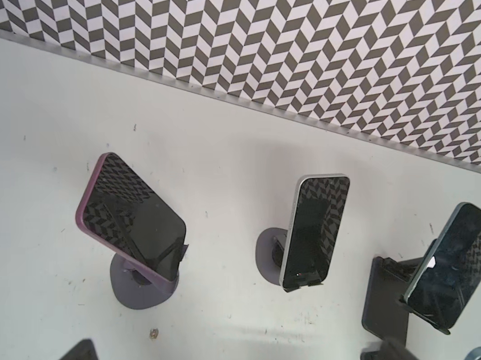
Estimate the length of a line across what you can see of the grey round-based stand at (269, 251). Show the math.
Actual size ≈ 7.4 cm
Endpoints: (265, 278), (273, 227)
Size in pixels = √((273 - 265)² + (278 - 227)²) = 52 px
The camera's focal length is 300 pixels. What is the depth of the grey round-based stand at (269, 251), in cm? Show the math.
Distance = focal length · actual size / size in pixels = 300 · 7.4 / 52 = 42.7 cm
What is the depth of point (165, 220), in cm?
34.7
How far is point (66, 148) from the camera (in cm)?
44.6
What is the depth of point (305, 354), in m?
0.41
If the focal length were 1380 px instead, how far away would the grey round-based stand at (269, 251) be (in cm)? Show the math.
Distance = focal length · actual size / size in pixels = 1380 · 7.4 / 52 = 196.4 cm
